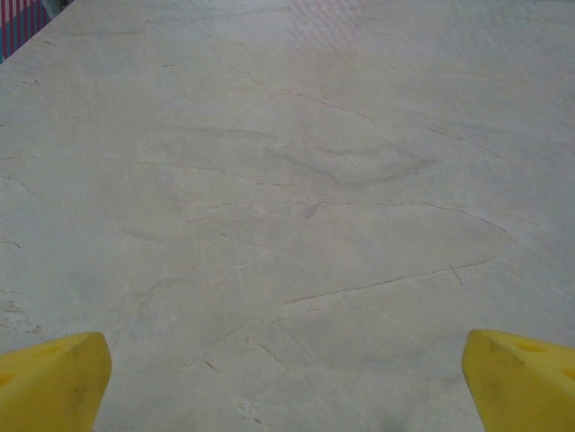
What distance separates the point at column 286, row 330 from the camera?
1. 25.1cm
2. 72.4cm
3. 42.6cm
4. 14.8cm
4
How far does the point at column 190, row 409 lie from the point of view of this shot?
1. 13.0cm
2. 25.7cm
1
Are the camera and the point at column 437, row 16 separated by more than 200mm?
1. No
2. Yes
2
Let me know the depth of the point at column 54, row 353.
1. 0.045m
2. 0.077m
2
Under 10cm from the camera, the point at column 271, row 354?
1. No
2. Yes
1
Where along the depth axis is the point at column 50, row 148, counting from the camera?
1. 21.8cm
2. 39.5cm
1
